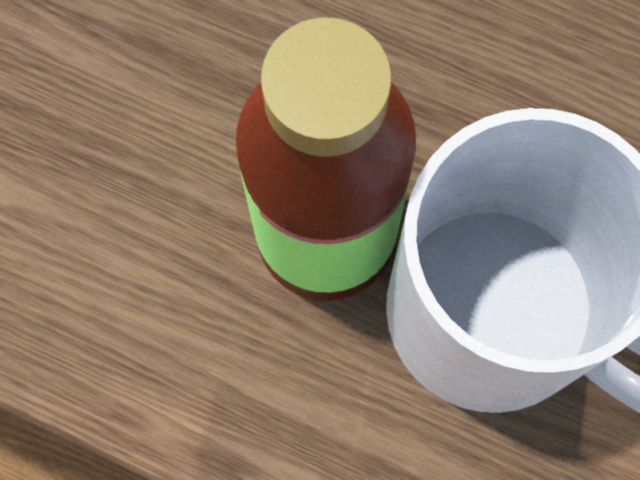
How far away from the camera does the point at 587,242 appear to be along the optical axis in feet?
1.270

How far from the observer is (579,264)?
40.6 centimetres

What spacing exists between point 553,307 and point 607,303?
0.103 feet

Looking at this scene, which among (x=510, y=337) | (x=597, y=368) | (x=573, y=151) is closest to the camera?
(x=573, y=151)

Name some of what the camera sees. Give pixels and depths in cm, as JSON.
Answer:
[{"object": "bottle", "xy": [326, 159], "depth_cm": 29.1}]

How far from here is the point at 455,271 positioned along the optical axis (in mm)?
409

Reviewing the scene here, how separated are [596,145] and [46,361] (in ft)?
0.649

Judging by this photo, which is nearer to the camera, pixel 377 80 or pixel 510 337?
pixel 377 80

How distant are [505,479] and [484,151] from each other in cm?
11.8

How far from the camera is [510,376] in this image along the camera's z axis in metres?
0.320

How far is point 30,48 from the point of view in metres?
0.434

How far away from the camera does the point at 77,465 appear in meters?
1.212

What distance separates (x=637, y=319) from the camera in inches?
12.15

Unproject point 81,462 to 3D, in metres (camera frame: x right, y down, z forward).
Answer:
(-0.242, 0.225, 1.213)

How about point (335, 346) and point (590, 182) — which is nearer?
point (590, 182)

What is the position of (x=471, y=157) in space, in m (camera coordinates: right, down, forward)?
(0.043, -0.024, 0.343)

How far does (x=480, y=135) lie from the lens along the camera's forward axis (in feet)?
1.066

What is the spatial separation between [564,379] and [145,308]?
0.497 ft
